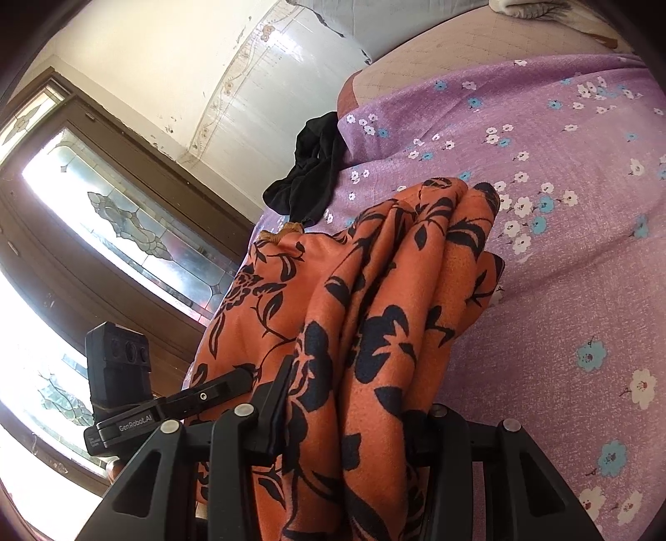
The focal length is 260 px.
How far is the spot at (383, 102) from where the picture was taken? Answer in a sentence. The depth of the spot at (383, 102) is 0.398 m.
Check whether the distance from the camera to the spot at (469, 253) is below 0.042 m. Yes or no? No.
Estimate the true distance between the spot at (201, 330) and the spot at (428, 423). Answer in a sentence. The straight-line distance between the spot at (201, 330) and the spot at (428, 423) is 1.163 m.
